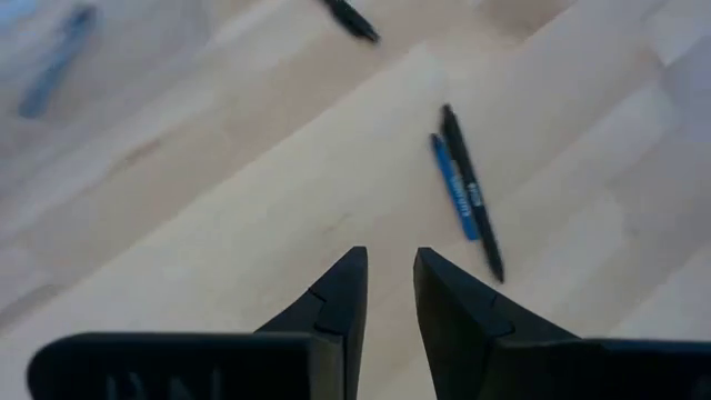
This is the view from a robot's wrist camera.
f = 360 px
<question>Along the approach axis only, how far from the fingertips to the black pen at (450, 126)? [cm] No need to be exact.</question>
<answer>19</answer>
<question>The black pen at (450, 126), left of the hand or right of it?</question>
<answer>right</answer>
